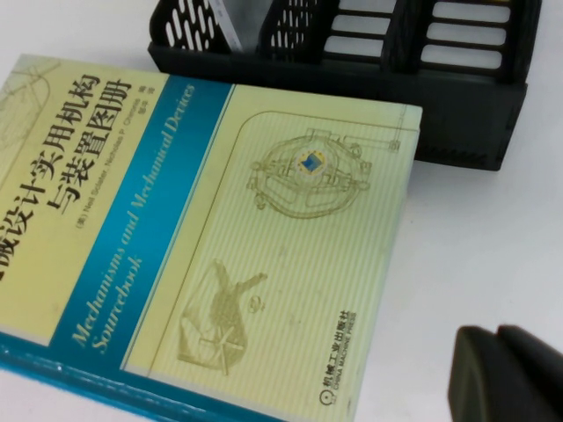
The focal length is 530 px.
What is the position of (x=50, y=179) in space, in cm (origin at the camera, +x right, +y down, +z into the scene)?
(-13.2, -2.5, 31.0)

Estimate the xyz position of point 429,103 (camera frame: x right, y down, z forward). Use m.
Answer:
(0.093, -0.074, 0.332)

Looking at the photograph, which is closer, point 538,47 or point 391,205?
point 391,205

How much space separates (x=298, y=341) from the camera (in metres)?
0.250

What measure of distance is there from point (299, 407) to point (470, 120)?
20.9 cm

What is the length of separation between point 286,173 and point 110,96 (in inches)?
4.92

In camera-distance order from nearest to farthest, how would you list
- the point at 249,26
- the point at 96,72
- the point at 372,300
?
the point at 372,300, the point at 96,72, the point at 249,26

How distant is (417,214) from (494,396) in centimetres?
30.2

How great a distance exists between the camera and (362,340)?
0.804 ft

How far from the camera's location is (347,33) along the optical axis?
44.9 centimetres

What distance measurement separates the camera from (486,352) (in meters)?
0.100

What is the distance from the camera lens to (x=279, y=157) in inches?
11.48

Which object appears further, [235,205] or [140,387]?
[235,205]

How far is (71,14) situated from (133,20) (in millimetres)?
67

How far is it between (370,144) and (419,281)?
121 mm

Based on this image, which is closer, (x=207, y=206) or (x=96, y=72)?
(x=207, y=206)

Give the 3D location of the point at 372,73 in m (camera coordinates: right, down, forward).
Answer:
(0.057, -0.091, 0.326)

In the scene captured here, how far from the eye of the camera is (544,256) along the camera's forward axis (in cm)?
35.2

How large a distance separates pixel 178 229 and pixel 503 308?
213 millimetres

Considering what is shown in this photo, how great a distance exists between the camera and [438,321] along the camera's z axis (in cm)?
34.8

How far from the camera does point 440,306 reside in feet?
1.155

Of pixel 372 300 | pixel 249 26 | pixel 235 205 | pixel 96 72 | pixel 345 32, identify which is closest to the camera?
pixel 372 300

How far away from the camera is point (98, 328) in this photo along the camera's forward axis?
26.9 centimetres
